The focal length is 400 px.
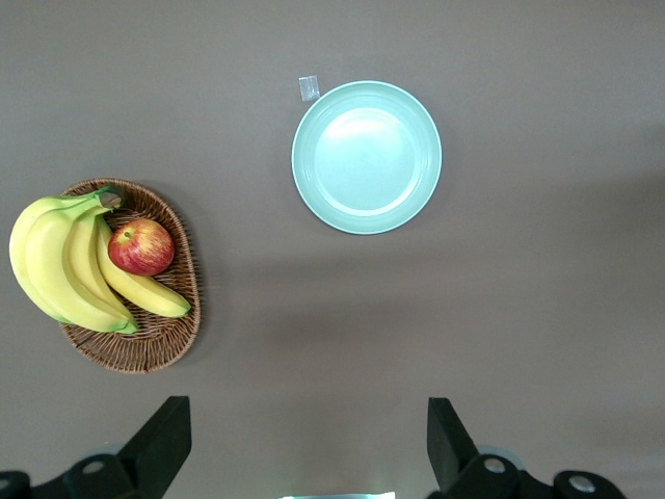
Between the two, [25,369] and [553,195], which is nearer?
[553,195]

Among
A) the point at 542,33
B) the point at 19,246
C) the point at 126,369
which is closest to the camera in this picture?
the point at 19,246

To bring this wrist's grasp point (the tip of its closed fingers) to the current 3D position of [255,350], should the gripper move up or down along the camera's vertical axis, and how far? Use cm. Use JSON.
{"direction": "down", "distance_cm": 8.4}

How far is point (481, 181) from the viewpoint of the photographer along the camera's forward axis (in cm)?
56.0

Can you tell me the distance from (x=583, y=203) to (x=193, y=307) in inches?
22.49

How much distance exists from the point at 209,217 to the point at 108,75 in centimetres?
22.4

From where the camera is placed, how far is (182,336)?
1.906 ft

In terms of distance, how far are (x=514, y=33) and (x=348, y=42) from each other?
8.58 inches

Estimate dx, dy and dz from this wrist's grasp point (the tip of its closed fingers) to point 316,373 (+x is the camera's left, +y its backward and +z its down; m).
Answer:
(0.019, -0.451, 0.121)

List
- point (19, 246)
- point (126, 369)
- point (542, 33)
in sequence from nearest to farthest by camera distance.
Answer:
point (19, 246) → point (542, 33) → point (126, 369)

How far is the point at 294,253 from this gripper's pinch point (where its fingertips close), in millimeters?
420

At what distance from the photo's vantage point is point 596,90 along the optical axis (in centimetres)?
53.8

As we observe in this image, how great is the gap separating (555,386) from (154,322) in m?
0.62

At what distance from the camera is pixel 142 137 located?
542 mm

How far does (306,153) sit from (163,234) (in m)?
0.21

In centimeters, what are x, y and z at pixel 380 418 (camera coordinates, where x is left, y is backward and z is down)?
(-7.1, -63.3, 25.9)

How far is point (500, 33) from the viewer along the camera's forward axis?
0.52m

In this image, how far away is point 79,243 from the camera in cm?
48.8

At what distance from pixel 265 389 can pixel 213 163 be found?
0.34 m

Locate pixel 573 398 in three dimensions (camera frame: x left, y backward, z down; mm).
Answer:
(-375, -630, 229)

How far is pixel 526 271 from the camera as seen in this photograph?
58.7 centimetres

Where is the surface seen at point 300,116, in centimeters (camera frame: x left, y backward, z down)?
(4.7, -53.9, -18.4)

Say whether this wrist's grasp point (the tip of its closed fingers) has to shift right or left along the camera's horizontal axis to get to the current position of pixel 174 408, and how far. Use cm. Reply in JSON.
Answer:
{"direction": "left", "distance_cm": 4.5}

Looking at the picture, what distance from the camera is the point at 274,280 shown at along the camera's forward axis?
0.58 metres

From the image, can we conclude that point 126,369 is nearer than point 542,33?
No

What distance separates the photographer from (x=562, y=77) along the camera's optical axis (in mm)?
534
